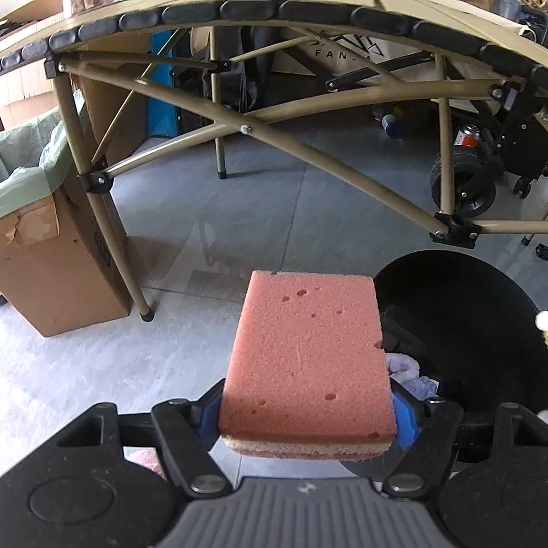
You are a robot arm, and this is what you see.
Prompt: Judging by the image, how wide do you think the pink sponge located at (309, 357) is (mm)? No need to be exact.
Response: Approx. 63 millimeters

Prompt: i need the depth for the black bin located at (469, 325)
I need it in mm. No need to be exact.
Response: Approx. 396 millimeters

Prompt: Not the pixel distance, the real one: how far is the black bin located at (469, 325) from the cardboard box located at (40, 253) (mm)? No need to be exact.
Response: Approx. 600 millimeters

